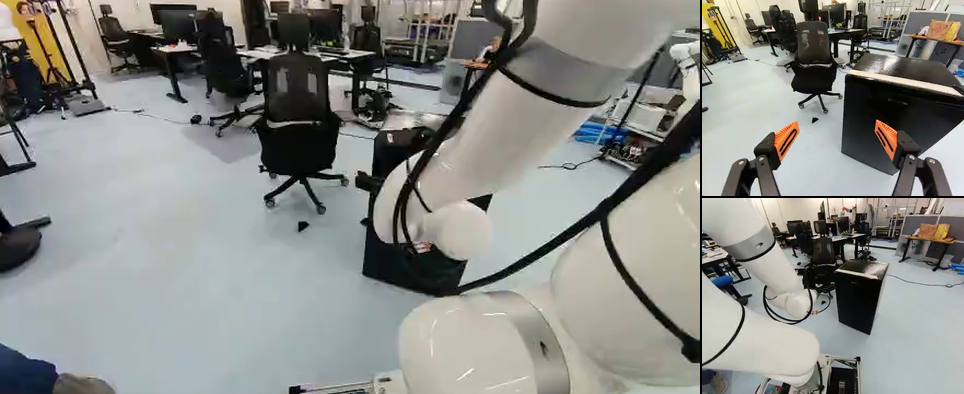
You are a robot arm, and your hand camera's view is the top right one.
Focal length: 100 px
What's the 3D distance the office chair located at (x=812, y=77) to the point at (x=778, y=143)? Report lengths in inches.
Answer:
Straight line: 40.4 inches.
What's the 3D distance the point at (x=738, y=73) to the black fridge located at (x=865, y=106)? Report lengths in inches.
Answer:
Straight line: 133.1 inches.
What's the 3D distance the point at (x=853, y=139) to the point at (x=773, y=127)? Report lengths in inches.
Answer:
Straight line: 38.8 inches.
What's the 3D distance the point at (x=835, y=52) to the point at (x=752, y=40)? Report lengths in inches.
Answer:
Straight line: 216.9 inches.
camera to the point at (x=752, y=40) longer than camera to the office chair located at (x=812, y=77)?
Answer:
Yes.
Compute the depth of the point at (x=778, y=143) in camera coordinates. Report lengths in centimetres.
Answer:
The point at (x=778, y=143) sits about 12.2 centimetres away.
